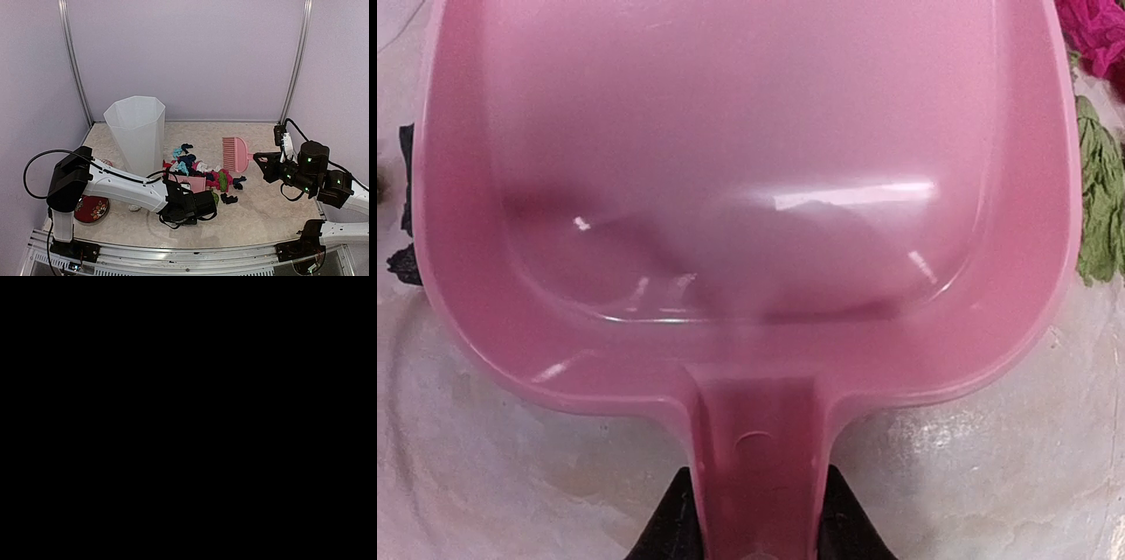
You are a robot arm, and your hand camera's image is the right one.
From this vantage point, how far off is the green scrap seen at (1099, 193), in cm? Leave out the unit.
9.3

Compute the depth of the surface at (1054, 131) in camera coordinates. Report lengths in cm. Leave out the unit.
7.7

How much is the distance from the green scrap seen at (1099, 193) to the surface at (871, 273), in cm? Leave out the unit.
8.2

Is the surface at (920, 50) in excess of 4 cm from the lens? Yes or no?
yes

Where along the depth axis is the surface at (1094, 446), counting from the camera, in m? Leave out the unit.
0.099

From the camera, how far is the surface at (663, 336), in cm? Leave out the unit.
9.7

